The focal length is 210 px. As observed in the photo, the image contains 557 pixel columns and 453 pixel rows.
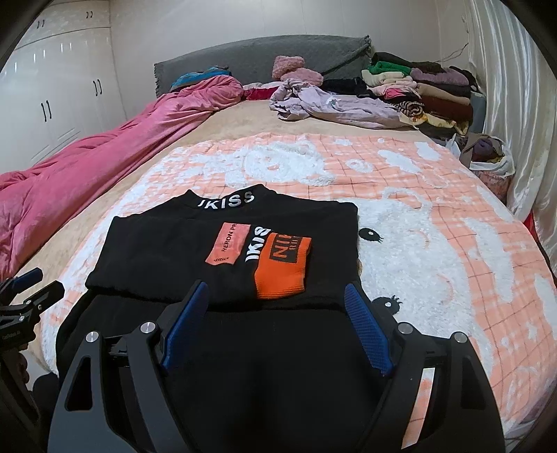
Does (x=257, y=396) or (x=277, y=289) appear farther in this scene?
(x=277, y=289)

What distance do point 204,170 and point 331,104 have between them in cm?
67.4

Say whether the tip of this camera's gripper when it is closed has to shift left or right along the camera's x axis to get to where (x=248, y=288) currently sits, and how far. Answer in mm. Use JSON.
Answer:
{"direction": "left", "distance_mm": 29}

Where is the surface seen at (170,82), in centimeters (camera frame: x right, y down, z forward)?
(-108.4, -148.7, 158.3)

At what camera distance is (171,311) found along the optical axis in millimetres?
82

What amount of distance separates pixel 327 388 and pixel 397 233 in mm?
221

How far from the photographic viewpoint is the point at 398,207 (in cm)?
30.6

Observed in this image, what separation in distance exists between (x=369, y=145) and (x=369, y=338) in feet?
1.90

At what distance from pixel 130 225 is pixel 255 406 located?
311 millimetres

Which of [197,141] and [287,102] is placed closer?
[197,141]

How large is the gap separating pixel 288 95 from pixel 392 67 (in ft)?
3.27

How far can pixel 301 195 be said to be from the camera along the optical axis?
354 millimetres

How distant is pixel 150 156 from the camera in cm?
66.6

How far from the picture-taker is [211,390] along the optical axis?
0.14 meters

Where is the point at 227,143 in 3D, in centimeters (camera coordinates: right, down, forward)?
(-15.2, -26.3, 61.0)

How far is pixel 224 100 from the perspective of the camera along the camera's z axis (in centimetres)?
124.9

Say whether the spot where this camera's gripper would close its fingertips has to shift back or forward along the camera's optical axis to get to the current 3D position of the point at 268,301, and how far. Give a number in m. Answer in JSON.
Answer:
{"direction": "forward", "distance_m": 0.073}

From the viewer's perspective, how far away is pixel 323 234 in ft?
0.84

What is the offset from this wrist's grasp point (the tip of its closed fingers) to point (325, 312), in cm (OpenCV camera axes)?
(4.5, 4.3, 6.0)

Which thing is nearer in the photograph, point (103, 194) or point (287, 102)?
point (103, 194)

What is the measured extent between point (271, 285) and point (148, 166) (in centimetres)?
62.7

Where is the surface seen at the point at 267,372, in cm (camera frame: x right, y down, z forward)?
(-0.8, 12.1, 15.1)

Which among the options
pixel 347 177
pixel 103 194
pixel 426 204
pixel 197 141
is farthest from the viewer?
pixel 197 141

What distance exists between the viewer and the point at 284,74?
1.39 m

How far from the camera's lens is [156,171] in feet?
1.75

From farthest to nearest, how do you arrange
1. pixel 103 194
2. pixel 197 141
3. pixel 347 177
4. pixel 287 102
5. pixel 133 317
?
pixel 287 102
pixel 197 141
pixel 103 194
pixel 347 177
pixel 133 317

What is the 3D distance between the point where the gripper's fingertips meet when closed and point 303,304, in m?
0.08
